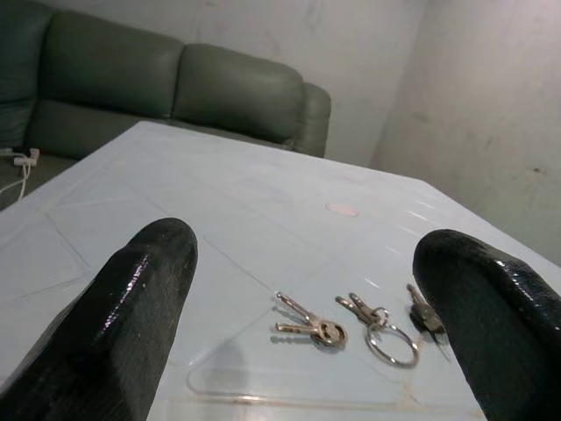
What is the distance between the camera and the point at [371, 334]? Roughly is fine. 28 cm
Give me the depth of the point at [212, 250]. Roughly is fine. 34 cm
Find the depth of the point at [425, 370]. Roughly is fine. 26 cm
Depth difference? the point at [298, 260] vs. the point at [181, 239]. Roughly is fine. 28 cm
If you measured straight from the point at [181, 239] to the point at [425, 370] with a ruler, what would you get? Roughly is fine. 24 cm
checking depth order, the point at [391, 321] or the point at [199, 210] nearer the camera? the point at [391, 321]
how far apart the point at [199, 210] and the point at [212, 250]
Roughly is fine. 10 cm
